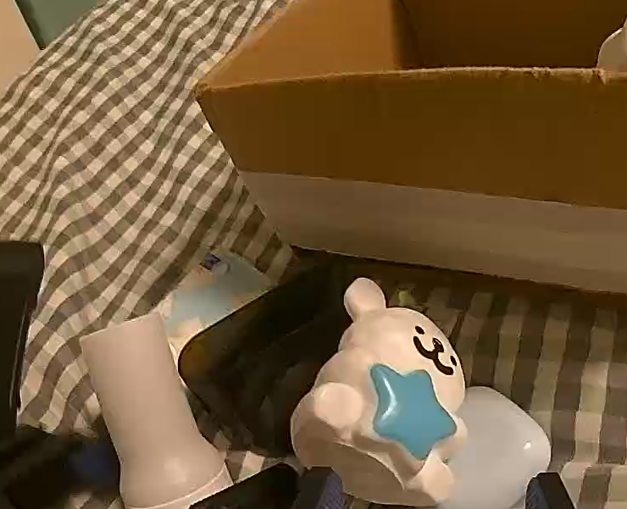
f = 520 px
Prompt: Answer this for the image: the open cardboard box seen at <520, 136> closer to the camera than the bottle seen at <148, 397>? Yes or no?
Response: Yes

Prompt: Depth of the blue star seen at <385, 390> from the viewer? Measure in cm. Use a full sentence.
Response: From where the picture was taken, the blue star seen at <385, 390> is about 13.1 cm away.

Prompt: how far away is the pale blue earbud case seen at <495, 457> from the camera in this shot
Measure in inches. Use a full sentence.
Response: Measured from the camera, the pale blue earbud case seen at <495, 457> is 5.6 in away.

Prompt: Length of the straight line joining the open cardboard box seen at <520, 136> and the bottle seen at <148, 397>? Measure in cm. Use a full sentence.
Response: Between the open cardboard box seen at <520, 136> and the bottle seen at <148, 397>, the distance is 14.2 cm.

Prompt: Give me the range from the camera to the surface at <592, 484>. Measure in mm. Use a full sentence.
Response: From the lens, the surface at <592, 484> is about 124 mm away.

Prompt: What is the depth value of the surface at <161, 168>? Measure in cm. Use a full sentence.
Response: Looking through the camera, the surface at <161, 168> is about 34.1 cm away.

